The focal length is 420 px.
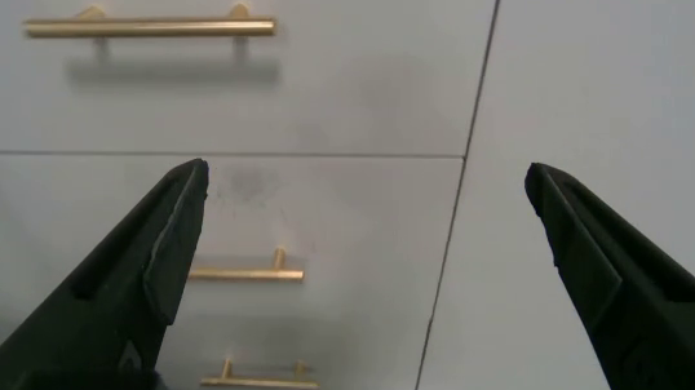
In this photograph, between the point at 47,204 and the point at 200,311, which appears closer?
the point at 47,204

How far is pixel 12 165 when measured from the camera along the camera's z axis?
32.7cm

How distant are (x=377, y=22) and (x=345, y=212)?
0.161 m

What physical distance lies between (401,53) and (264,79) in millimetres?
90

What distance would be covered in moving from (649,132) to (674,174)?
5.7cm

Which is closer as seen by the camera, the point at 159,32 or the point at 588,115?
the point at 159,32

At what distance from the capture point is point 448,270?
41.8 cm

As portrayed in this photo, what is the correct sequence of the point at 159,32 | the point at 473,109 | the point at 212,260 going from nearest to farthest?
1. the point at 159,32
2. the point at 473,109
3. the point at 212,260

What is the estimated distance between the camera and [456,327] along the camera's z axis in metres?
0.490

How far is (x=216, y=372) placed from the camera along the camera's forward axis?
56.9 centimetres

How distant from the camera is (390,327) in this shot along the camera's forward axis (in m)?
0.487

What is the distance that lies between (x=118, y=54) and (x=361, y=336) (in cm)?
38.4

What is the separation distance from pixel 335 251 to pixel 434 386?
12.77 inches

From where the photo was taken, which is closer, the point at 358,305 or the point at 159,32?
the point at 159,32

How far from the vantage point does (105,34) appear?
0.221m

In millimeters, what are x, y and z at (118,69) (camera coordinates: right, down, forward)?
(-149, -82, 270)

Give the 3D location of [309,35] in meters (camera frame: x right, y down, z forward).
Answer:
(-0.024, -0.098, 0.258)

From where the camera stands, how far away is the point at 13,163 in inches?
12.79

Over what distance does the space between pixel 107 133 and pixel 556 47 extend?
0.312 metres

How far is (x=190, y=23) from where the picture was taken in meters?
0.221

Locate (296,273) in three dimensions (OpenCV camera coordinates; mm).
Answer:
(-47, 72, 391)

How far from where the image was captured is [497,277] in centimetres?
42.5

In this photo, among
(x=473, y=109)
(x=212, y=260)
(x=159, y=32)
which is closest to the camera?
(x=159, y=32)
